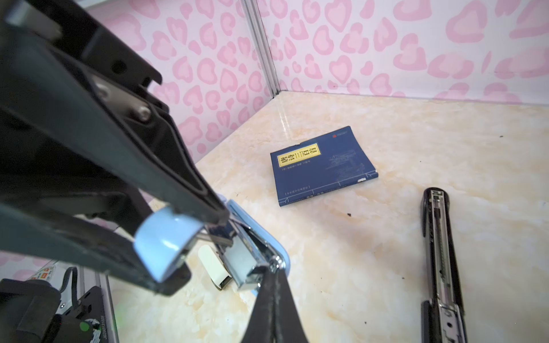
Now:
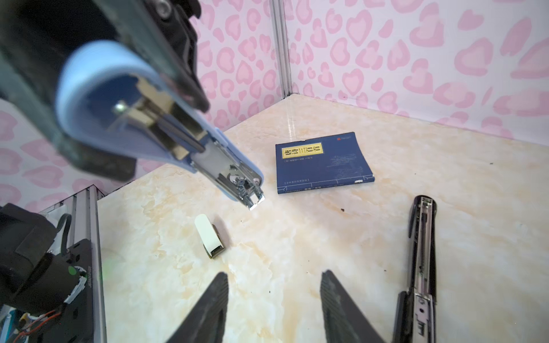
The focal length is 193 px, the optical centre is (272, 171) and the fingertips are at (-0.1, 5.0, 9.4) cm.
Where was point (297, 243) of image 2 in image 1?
[307, 259]
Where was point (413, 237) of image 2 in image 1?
[428, 235]
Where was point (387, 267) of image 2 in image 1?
[405, 274]
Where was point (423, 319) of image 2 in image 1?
[453, 336]
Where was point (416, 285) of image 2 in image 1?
[439, 294]
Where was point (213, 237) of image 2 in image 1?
[220, 268]
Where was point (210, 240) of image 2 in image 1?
[217, 272]
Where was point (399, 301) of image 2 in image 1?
[423, 314]
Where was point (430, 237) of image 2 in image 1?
[447, 235]
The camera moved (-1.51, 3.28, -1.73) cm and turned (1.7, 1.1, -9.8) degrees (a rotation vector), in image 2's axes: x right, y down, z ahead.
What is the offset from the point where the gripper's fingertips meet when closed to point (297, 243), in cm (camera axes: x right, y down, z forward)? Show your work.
Same point in image 1: (307, 259)
Lens distortion: small
Corrected for the turn = (307, 259) rotated by (-1.7, -1.1, 9.8) degrees = (288, 270)
Disparity in y = 270 - 243 = 27 px
Pixels from centre = 270 - 171 = 99 px
Depth = (focal length · move down - pixels from centre · move ahead) / disparity = (193 · 3.28 - 99 · (-1.73)) / 27 = (633.04 - (-171.27)) / 27 = 804.31 / 27 = 29.8 cm
Right of the camera ≈ 3.9 cm
Down from the camera ≈ 10.4 cm
From the fingertips = (right, down, depth) - fingertips = (3.9, 10.4, 29.8) - (-0.1, 5.0, 9.4) = (4.0, 5.4, 20.4) cm
Between the fingers? no
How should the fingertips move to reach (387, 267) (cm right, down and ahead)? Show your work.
Same point in image 1: (405, 274)
Lens distortion: small
Corrected for the turn = (405, 274) rotated by (-1.7, -1.1, 9.8) degrees = (382, 301)
Disparity in y = 301 - 267 = 34 px
Pixels from centre = 301 - 171 = 130 px
Depth = (focal length · move down - pixels from centre · move ahead) / disparity = (193 · 3.28 - 130 · (-1.73)) / 34 = (633.04 - (-224.9)) / 34 = 857.94 / 34 = 25.2 cm
Right of the camera ≈ 15.1 cm
Down from the camera ≈ 11.8 cm
From the fingertips = (right, down, depth) - fingertips = (15.1, 11.8, 25.2) - (-0.1, 5.0, 9.4) = (15.2, 6.8, 15.8) cm
Between the fingers? no
